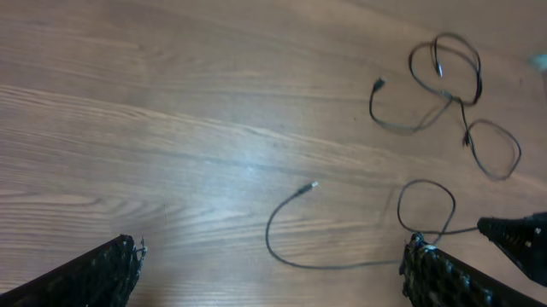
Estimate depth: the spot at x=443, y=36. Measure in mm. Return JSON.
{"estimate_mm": 772}
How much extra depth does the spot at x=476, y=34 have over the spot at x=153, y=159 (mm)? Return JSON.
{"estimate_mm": 347}
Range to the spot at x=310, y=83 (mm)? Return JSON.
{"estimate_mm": 605}
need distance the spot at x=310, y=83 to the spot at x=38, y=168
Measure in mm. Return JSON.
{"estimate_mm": 509}
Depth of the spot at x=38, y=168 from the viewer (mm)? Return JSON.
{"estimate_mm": 422}
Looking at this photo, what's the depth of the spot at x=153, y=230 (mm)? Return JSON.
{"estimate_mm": 453}
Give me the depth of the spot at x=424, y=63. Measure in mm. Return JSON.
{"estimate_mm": 726}
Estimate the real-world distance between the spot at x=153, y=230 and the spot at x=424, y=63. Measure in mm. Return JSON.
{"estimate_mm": 748}
